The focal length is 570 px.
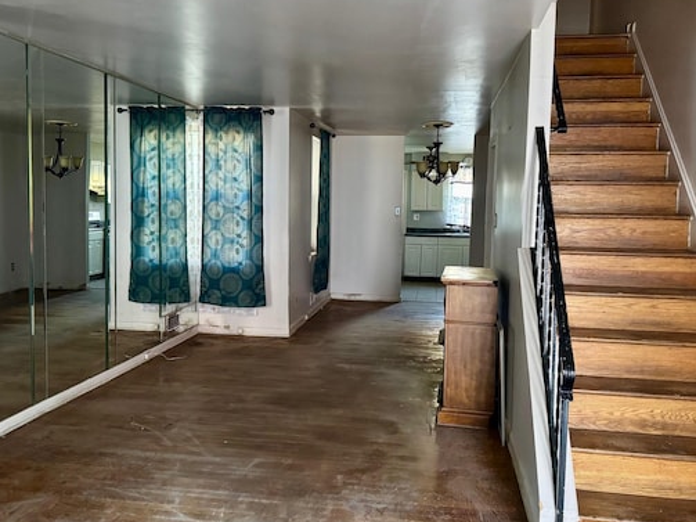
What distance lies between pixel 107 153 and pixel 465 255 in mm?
6652

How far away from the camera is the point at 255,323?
19.6 ft

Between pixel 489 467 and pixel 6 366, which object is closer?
pixel 489 467

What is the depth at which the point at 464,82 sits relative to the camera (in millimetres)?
4400

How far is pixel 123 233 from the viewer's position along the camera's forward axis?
5.27 m

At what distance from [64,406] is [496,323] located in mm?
2916

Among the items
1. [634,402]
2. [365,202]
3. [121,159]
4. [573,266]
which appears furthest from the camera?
[365,202]

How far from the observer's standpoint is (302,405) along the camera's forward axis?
3.99m

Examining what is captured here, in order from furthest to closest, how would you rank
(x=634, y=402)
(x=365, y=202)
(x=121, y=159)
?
(x=365, y=202)
(x=121, y=159)
(x=634, y=402)

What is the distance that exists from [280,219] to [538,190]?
11.1ft

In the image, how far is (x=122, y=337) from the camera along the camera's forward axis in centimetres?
515

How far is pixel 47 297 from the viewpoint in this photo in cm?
395

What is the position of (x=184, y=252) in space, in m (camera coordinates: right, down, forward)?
(-1.60, -0.08, 5.60)

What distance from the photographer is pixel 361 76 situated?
427cm

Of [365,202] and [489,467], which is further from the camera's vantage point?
[365,202]

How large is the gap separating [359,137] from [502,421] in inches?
206

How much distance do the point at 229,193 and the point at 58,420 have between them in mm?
2719

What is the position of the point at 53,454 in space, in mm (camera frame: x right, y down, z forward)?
(-1601, 1051, 3135)

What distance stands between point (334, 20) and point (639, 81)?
277 centimetres

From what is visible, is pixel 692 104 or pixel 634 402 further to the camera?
pixel 692 104

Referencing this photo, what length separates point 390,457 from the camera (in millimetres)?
3187

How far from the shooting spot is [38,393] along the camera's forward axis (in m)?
3.80

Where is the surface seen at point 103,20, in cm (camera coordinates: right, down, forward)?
(-130, -128, 301)
